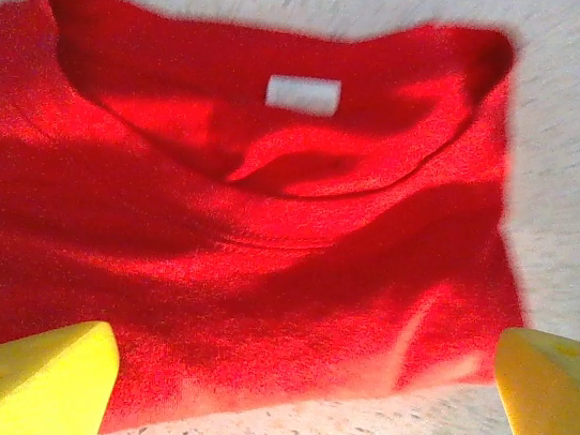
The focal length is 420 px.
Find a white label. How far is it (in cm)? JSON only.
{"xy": [303, 94], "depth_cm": 14.9}
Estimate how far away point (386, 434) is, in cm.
19.0
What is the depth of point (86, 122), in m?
0.134
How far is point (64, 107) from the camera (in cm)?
13.2
